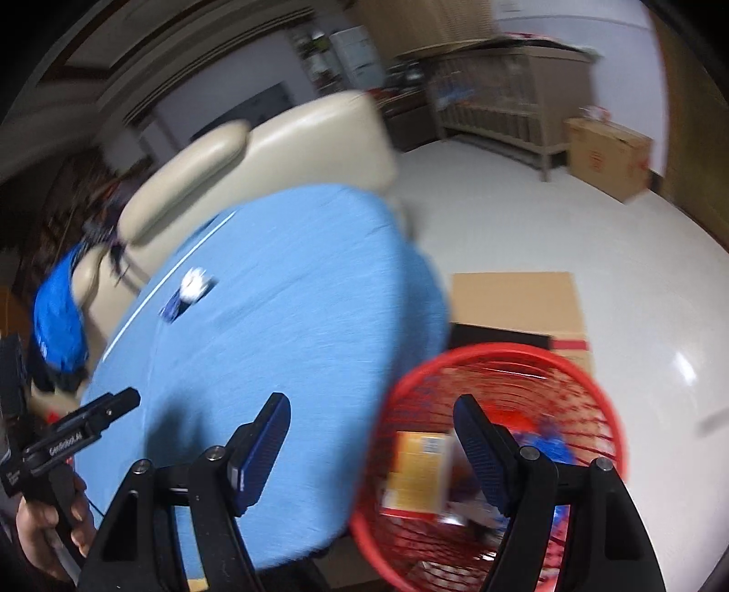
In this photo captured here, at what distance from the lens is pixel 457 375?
257mm

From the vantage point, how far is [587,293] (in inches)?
30.64

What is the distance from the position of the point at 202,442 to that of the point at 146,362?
0.270m

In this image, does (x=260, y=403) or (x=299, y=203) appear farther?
(x=299, y=203)

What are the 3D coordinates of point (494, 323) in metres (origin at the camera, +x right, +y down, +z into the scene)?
(0.189, 0.005, 0.390)

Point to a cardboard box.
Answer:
(606, 154)

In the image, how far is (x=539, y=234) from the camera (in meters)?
1.032

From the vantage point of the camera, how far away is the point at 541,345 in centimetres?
34.3

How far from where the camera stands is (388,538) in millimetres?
187

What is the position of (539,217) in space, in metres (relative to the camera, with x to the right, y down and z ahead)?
(0.816, -0.486, 1.089)

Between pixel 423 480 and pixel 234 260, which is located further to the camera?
pixel 234 260

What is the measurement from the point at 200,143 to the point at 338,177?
1.386 feet

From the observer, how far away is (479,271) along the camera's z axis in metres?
1.028

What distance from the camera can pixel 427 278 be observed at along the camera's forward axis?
31.9cm

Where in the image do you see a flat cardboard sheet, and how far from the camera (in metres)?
(515, 300), 0.397 metres

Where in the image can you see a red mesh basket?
(587, 378)

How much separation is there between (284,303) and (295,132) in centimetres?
56.7

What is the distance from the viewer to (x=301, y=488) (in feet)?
0.569

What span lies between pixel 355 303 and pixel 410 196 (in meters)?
1.520

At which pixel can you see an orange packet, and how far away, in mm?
[419, 469], 214 mm

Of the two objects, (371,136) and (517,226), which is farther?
(517,226)

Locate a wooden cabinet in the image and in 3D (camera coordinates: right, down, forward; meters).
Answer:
(506, 100), at (0.798, -1.270, 1.095)
